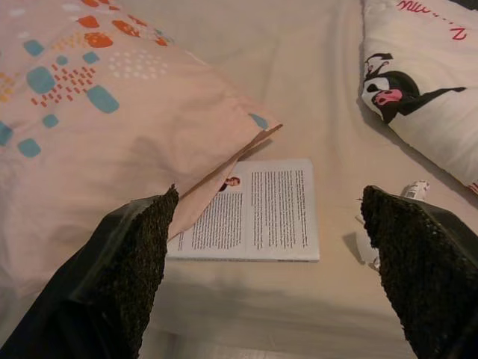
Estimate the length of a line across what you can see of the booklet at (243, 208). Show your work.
Real size ≈ 14.0 cm
Opposite edges: (243, 161), (243, 259)
Size in pixels = 259 - 161 = 98 px
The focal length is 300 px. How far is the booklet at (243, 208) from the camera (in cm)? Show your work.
Distance = focal length * real size / size in pixels = 300 * 14.0 / 98 = 42.9 cm
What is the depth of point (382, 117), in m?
0.476
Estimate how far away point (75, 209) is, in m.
0.319
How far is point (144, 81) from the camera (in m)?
0.360
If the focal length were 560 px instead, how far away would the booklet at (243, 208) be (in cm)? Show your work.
Distance = focal length * real size / size in pixels = 560 * 14.0 / 98 = 80.0 cm
